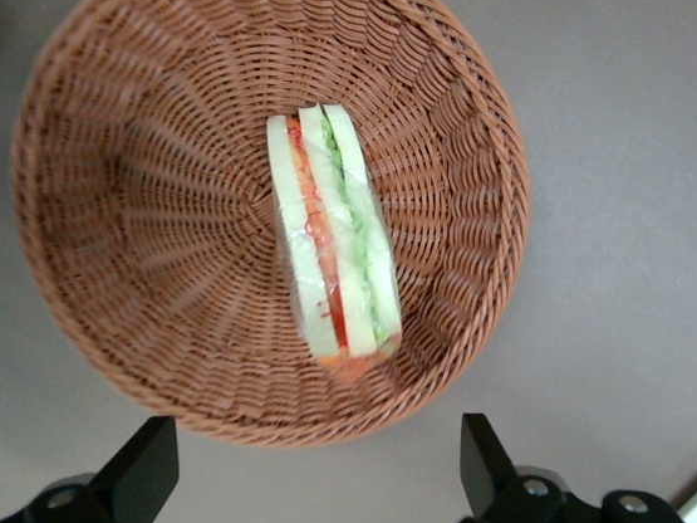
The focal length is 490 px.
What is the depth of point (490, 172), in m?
0.280
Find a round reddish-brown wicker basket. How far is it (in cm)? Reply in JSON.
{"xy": [145, 205], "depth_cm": 31.9}
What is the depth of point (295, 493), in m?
0.387
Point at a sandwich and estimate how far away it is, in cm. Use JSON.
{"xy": [334, 234], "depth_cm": 23.8}
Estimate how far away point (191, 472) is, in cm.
38.1
